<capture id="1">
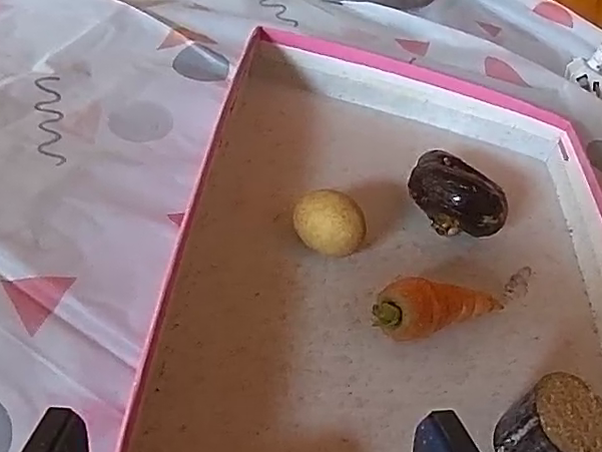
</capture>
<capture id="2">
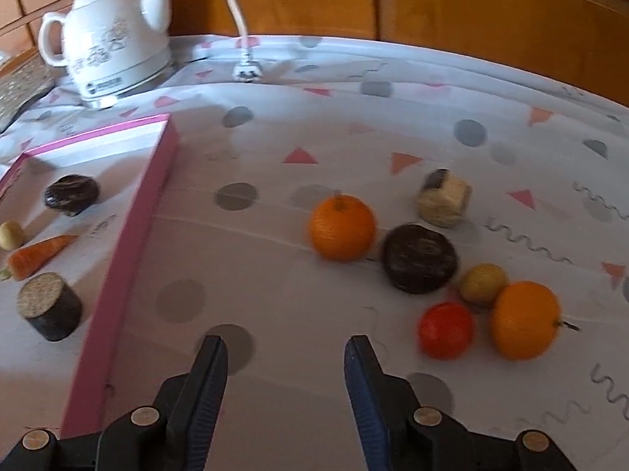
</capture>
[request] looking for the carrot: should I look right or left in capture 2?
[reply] Left.
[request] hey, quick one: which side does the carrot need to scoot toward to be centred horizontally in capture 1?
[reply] Left.
